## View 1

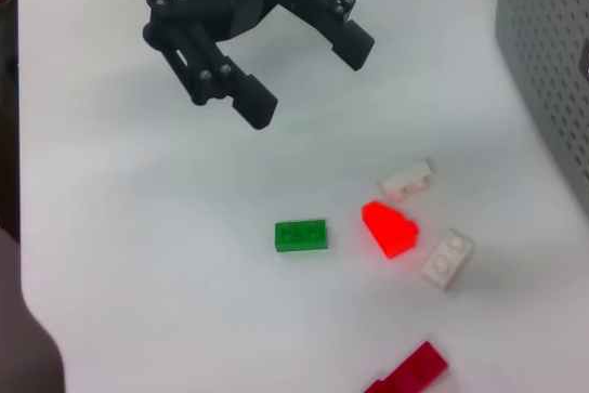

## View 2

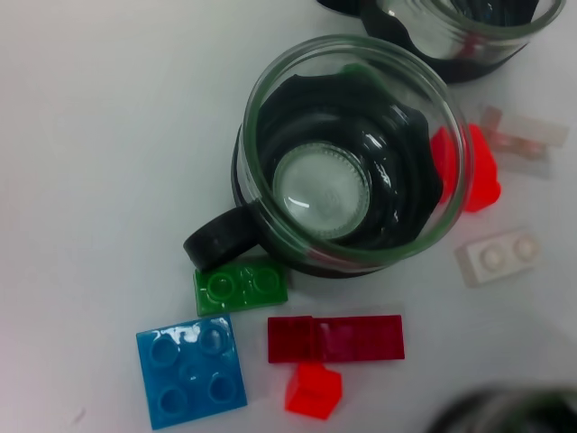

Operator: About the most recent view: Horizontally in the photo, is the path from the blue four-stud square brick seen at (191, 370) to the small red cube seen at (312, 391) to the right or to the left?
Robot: right
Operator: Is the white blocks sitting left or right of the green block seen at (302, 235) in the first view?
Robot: right
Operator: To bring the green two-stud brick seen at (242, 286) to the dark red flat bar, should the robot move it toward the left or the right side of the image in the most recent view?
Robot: right
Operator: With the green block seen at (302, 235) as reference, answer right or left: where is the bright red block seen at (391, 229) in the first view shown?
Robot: right
